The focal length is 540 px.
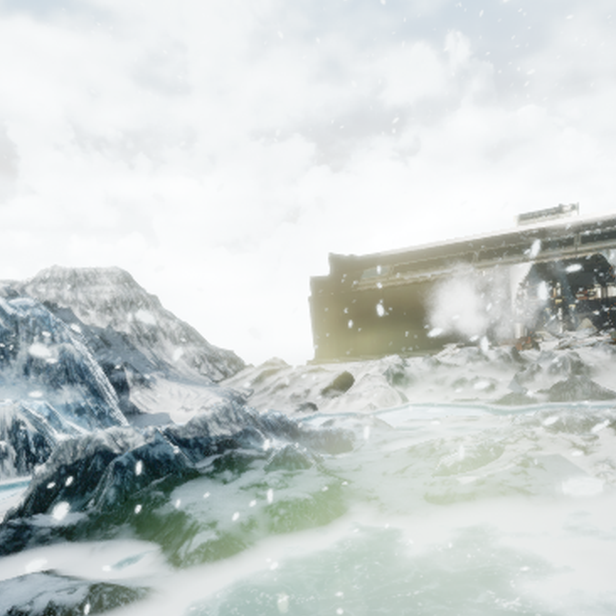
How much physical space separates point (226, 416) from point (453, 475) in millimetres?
3683

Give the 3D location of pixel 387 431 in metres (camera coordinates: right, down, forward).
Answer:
(1.60, 2.48, 10.32)

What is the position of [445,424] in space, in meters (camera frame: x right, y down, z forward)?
(2.86, 2.46, 10.72)

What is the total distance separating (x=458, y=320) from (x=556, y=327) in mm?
8844

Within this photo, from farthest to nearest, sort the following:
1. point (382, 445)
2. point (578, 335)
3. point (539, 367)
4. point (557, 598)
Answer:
point (578, 335)
point (539, 367)
point (382, 445)
point (557, 598)

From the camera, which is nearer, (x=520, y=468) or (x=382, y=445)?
(x=520, y=468)

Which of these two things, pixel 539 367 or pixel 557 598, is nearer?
pixel 557 598

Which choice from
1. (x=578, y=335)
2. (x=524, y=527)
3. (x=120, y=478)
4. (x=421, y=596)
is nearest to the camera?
(x=421, y=596)

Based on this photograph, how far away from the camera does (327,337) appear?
23237 millimetres

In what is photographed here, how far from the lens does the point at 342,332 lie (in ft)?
74.9

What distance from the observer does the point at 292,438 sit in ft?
29.8

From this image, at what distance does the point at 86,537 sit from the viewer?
609cm

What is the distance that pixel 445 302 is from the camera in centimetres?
2026

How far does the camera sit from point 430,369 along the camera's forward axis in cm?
1579

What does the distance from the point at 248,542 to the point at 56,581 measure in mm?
1757

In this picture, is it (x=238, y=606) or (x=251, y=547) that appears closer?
(x=238, y=606)

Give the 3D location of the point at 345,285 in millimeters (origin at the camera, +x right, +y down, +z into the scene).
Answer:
(1702, -815, 23365)

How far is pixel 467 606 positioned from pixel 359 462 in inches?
157

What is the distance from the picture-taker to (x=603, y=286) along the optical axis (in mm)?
24589

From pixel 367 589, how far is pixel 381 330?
687 inches

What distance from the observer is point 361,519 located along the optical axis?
5792mm

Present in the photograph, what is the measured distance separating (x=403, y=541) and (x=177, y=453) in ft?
11.3

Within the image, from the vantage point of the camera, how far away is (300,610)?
4402mm
